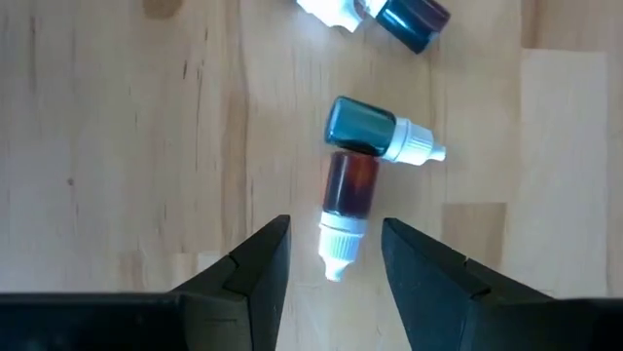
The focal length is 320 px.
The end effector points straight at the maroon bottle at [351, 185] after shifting 4 mm to the right and 14 mm up.
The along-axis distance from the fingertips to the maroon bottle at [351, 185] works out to 10 mm.
